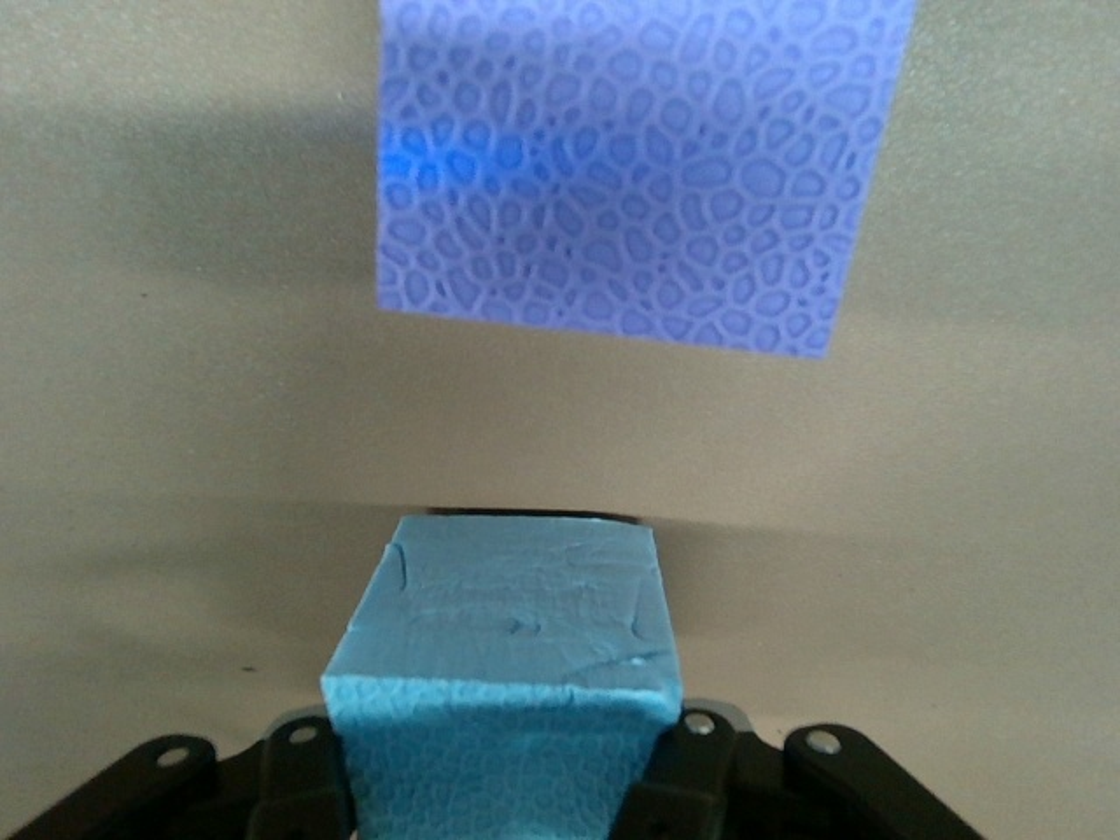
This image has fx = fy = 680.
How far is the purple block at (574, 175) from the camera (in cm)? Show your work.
Physical size ~ 6.0 cm
Edges: (378, 173), (869, 178)
Apparent size = sqrt((869 - 378)**2 + (178 - 173)**2) = 491 px
Depth = focal length * physical size / apparent size = 680 * 6.0 / 491 = 8.3 cm
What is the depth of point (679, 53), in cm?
7.7
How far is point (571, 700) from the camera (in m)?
0.109
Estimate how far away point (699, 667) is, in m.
0.190
